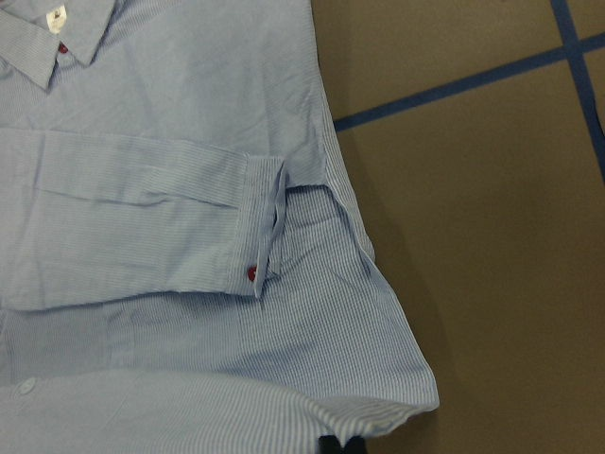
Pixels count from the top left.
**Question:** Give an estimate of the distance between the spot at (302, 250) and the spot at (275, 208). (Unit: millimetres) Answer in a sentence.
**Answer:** As the crow flies, the spot at (302, 250) to the spot at (275, 208) is 42 millimeters.

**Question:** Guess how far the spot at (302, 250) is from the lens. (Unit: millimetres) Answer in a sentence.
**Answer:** From the lens, the spot at (302, 250) is about 355 millimeters away.

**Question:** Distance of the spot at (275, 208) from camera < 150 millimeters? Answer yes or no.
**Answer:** No.

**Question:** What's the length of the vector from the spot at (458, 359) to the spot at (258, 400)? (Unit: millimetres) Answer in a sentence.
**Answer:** As the crow flies, the spot at (458, 359) to the spot at (258, 400) is 166 millimeters.

